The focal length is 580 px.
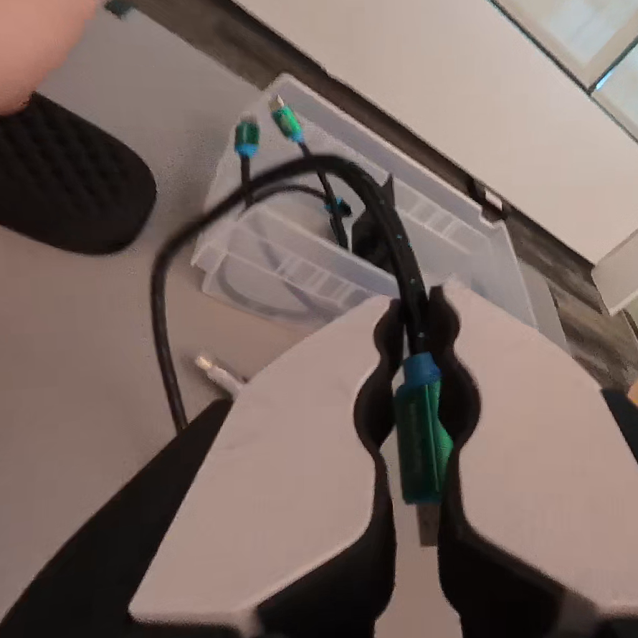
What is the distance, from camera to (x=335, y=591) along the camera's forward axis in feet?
0.226

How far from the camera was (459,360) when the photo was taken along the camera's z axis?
3.95 inches

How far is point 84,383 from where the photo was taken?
0.367m

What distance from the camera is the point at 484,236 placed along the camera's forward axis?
2.085 feet

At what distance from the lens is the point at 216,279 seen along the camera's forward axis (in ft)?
1.478

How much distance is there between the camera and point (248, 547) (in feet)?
0.239

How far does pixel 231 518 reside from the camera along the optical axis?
7.7 centimetres

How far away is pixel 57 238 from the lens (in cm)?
41.4
